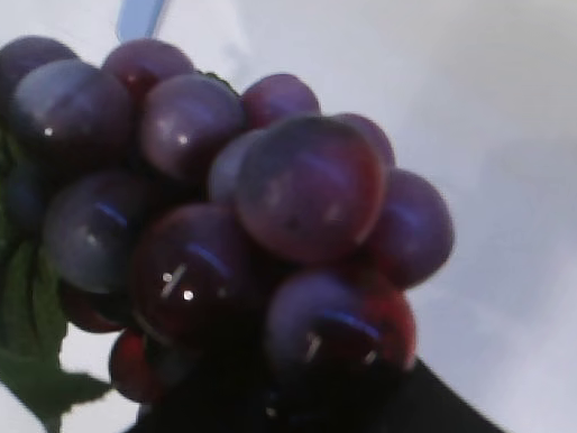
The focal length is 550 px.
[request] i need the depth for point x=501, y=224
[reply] Roughly 24.7 centimetres.
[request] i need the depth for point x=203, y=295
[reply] Roughly 8.2 centimetres.
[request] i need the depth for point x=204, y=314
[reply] Roughly 8.3 centimetres.
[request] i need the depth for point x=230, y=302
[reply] Roughly 8.3 centimetres.
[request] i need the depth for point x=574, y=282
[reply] Roughly 24.8 centimetres.
